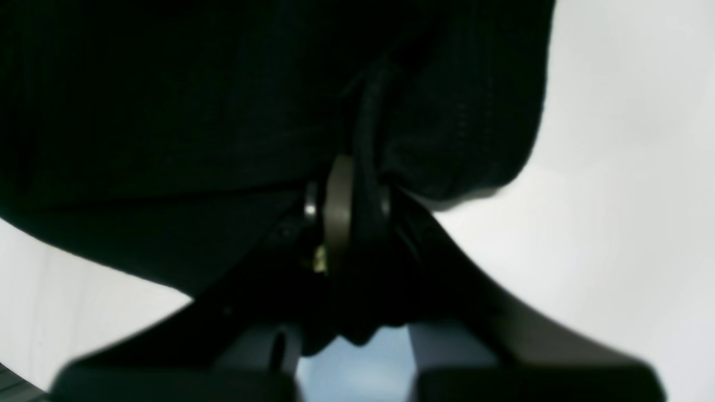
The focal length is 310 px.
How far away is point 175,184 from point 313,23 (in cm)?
10.0

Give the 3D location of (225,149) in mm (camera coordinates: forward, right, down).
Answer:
(147, -64, -25)

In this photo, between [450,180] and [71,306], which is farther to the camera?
[71,306]

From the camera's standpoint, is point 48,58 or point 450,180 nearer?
point 450,180

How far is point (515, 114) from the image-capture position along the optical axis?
4.82 inches

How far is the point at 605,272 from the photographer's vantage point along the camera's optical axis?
13.0 cm

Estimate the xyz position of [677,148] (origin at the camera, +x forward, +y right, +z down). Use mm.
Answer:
(125, 133, -22)

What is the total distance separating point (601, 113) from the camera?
131 mm

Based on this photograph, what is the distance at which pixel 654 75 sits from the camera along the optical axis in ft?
0.42

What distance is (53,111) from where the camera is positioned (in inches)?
6.53

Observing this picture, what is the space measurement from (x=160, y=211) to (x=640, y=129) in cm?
22.1

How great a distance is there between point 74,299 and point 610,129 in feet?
0.93

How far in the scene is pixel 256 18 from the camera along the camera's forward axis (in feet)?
0.49

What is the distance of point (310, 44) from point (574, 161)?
128 millimetres

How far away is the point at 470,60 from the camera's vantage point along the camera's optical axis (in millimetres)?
123

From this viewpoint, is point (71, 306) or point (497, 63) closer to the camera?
point (497, 63)

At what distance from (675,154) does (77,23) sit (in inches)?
11.83

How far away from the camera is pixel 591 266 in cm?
13.1

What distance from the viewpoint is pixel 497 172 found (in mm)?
120

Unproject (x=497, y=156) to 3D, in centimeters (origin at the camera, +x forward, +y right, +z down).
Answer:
(11.9, 5.4, -1.7)

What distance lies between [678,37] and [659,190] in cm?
6.5
